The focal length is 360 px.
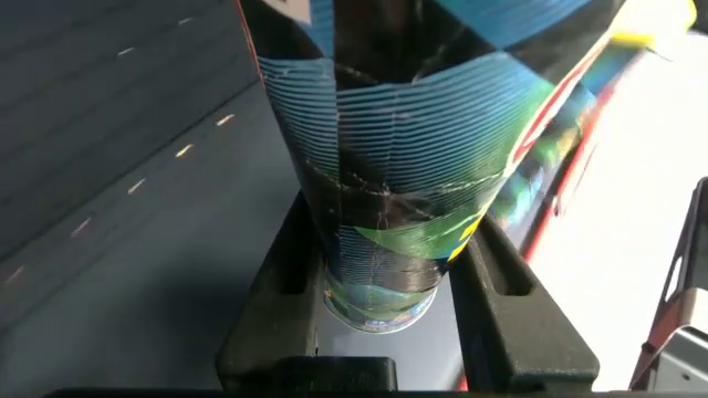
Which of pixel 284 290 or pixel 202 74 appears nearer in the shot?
pixel 284 290

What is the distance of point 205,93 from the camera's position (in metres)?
0.32

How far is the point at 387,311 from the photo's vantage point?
0.355 ft

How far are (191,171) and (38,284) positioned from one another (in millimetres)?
143

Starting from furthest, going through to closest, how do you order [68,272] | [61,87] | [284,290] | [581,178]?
[581,178] → [68,272] → [61,87] → [284,290]

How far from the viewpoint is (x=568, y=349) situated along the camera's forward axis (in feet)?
0.22

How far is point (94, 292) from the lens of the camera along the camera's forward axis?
28.6cm

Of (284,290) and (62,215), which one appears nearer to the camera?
(284,290)

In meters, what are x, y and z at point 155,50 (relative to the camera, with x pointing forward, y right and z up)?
(0.267, -0.145, 0.111)

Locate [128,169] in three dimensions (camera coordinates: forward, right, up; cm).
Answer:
(29.2, -18.0, 2.5)

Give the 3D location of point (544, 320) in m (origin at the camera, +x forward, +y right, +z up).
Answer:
(0.073, 0.038, -0.024)

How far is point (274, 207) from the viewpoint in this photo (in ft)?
1.12

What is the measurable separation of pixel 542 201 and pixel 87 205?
39.9 centimetres

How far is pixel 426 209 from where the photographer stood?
62mm

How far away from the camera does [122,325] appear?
272 mm

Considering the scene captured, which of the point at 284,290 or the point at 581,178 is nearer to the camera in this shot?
the point at 284,290

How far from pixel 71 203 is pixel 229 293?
0.13m

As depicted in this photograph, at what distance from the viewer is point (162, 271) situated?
0.30 meters

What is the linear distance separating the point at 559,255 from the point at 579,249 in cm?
2.5

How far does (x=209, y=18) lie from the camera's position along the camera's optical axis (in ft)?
0.96

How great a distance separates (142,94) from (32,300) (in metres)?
0.17

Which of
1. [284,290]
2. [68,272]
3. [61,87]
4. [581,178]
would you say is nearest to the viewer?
[284,290]

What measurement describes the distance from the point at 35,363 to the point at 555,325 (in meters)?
0.33
